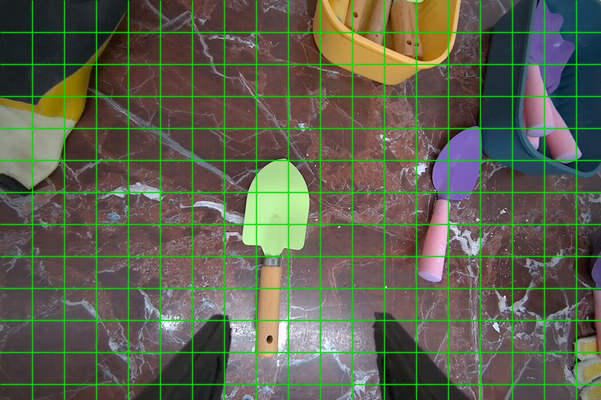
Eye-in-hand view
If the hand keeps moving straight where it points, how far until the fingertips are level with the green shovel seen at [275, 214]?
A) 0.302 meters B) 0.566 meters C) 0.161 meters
C
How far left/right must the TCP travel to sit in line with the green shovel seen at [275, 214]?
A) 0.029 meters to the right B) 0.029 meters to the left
B
